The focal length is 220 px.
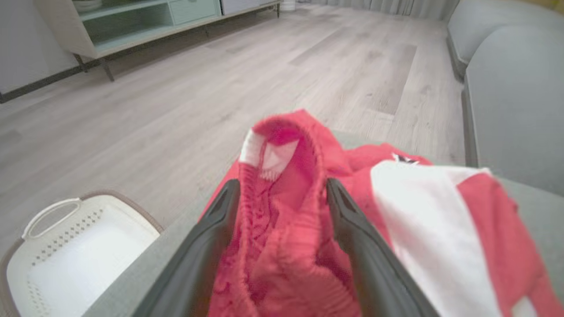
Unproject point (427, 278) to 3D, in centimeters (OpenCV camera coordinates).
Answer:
(5.7, 4.4, 8.3)

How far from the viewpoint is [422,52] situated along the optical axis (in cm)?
158.7

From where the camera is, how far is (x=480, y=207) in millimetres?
104

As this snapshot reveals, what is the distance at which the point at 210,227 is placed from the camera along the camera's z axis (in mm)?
77

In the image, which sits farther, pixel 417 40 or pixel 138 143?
pixel 417 40

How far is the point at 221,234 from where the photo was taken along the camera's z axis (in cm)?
7.8

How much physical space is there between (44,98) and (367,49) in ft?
6.941

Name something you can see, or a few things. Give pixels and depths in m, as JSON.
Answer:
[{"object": "white laundry basket", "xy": [66, 251], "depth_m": 0.444}, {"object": "garment", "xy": [282, 238], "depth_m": 0.092}, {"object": "low cabinet", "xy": [132, 17], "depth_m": 1.416}, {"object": "wooden floor", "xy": [220, 88], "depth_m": 1.171}]

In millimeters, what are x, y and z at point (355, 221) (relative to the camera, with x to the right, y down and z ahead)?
(26, 19, 77)

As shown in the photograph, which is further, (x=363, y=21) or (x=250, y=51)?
(x=363, y=21)

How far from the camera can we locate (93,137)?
2.857 ft

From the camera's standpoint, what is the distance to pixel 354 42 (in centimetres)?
174.7

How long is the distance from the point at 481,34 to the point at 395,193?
1550mm

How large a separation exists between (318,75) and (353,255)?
1.361m

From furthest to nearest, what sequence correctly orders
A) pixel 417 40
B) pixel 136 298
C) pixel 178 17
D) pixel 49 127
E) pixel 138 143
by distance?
pixel 417 40
pixel 178 17
pixel 49 127
pixel 138 143
pixel 136 298

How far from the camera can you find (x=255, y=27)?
6.857 ft

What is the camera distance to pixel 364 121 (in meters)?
0.944

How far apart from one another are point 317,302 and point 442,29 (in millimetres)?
2983
